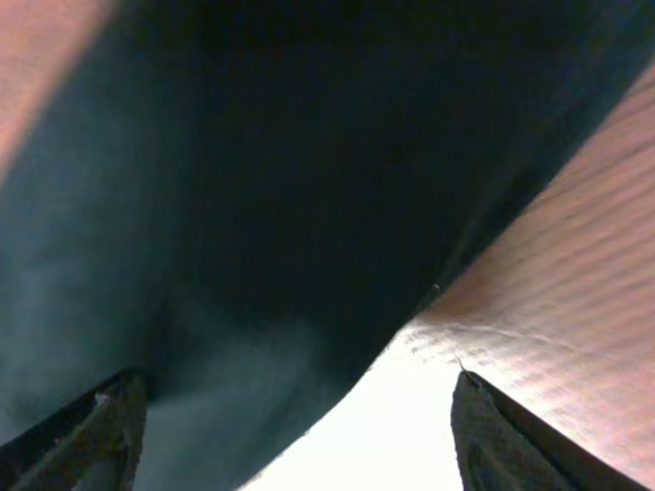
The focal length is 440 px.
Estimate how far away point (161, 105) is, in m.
0.107
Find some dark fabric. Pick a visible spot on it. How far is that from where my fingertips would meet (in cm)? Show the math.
Where the fingertips would meet: pixel (298, 406), depth ~ 9.5 cm
Dark fabric: pixel (285, 156), depth ~ 10.4 cm
Ahead = object depth - fingertip depth = 10.4 - 9.5 = 0.9 cm
Right of the fingertips ~ -0.3 cm
Down from the fingertips ~ -5.5 cm
Distance = sqrt(ahead**2 + right**2 + down**2) = sqrt(0.9**2 + (-0.3)**2 + (-5.5)**2) = 5.6 cm
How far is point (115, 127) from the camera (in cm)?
11.0
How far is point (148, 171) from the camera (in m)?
0.111
